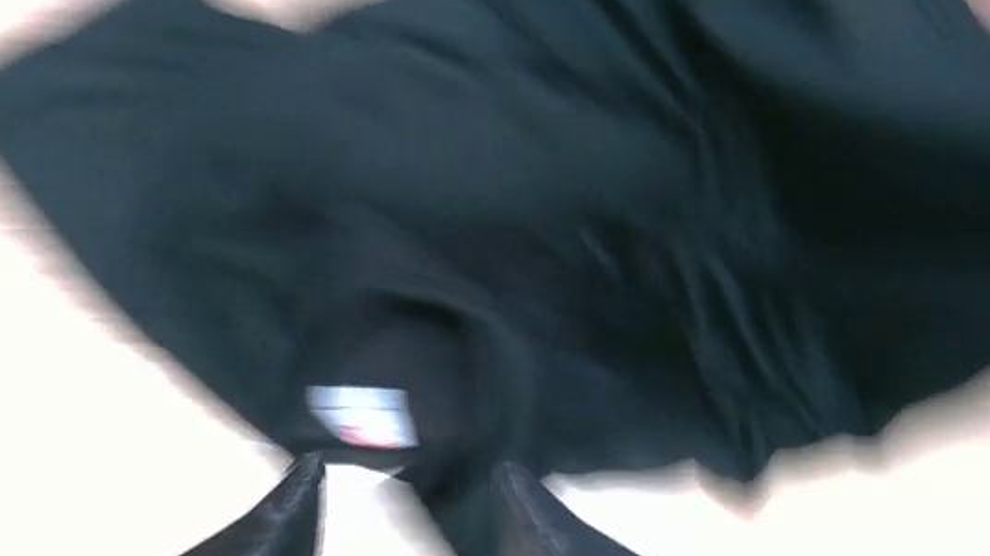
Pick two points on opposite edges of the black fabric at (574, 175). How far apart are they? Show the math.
Real size ≈ 43.7 cm
Edge pixels: (177, 358), (958, 0)
Size in pixels = √((958 - 177)² + (358 - 0)²) = 859 px
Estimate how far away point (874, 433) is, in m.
0.476
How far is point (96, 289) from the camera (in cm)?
38.0
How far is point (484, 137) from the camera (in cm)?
40.0
